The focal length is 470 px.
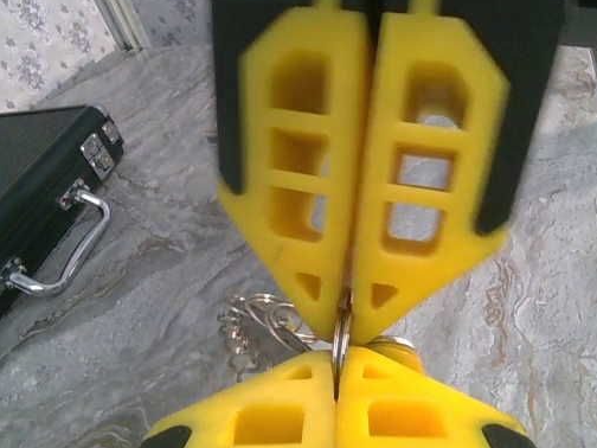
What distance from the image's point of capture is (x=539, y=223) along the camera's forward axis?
0.316 m

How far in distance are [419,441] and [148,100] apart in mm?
614

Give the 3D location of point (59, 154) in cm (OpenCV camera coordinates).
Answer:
(-21.3, -6.2, 42.4)

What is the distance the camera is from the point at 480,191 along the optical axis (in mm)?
73

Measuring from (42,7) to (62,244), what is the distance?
467 mm

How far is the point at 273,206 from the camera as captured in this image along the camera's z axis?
0.086m

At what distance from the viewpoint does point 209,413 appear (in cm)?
7.0

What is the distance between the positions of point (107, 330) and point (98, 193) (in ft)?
0.582

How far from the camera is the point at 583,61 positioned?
17.51 inches

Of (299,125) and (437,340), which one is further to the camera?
(437,340)

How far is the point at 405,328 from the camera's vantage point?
285 mm

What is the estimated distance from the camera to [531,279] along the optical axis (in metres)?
0.287

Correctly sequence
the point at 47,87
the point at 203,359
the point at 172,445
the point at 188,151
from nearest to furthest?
1. the point at 172,445
2. the point at 203,359
3. the point at 188,151
4. the point at 47,87

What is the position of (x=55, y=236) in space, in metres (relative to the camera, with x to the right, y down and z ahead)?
(-0.214, 0.011, 0.421)

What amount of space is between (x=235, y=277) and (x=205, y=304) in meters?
0.028

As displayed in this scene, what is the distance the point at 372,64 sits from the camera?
0.258ft

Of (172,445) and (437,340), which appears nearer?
(172,445)
